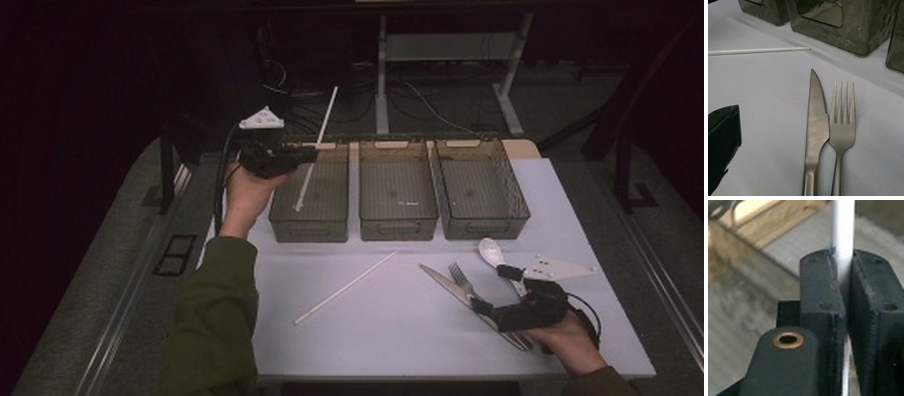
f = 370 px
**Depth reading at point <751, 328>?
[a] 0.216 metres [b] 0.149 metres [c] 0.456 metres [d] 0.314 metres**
[d]

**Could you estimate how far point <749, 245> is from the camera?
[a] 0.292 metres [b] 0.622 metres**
[a]

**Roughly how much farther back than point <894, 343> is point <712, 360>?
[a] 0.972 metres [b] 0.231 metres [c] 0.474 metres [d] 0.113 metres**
[b]

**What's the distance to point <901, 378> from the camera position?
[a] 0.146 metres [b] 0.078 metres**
[b]

